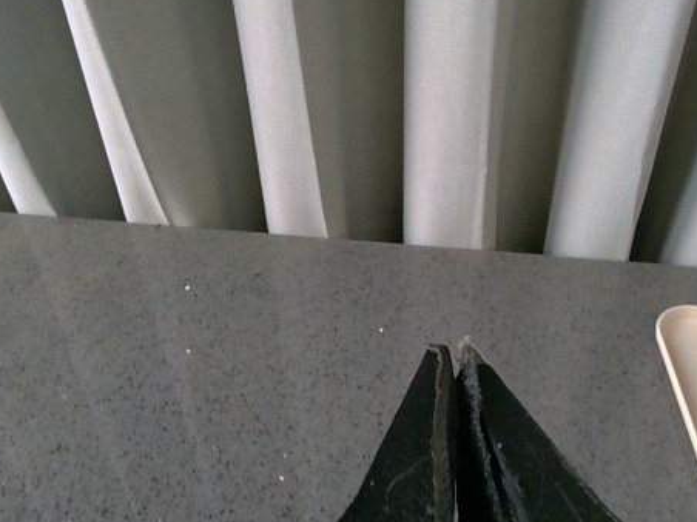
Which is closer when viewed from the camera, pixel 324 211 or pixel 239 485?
pixel 239 485

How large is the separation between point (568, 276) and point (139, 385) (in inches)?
13.75

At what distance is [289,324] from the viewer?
0.483 meters

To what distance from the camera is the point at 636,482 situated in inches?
14.02

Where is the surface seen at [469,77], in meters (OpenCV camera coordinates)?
(0.088, -0.134, 0.438)

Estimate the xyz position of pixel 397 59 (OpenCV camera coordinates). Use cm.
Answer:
(4.0, -16.4, 49.0)

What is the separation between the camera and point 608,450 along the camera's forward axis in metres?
0.375

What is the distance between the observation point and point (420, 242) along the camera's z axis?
1.849 ft

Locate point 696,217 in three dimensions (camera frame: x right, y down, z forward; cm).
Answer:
(29.3, -3.6, 49.5)

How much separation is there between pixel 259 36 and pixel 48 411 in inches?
11.67

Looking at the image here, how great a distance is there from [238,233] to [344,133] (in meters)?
0.150

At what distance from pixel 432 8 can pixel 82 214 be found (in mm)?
412

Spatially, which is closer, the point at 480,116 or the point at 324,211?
the point at 480,116

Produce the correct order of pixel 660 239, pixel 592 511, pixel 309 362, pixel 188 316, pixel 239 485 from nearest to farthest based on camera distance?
pixel 592 511 < pixel 239 485 < pixel 309 362 < pixel 188 316 < pixel 660 239

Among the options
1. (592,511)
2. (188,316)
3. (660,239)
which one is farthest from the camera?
(660,239)

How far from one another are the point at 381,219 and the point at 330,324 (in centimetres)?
14.4

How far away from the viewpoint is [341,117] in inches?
19.70

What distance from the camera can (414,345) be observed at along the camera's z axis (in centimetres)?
45.8

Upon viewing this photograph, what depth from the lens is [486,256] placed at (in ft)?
1.789

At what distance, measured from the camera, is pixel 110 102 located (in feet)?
1.649

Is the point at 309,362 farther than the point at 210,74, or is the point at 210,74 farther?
the point at 210,74

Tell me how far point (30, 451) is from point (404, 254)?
12.46 inches

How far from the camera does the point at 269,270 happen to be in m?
0.540
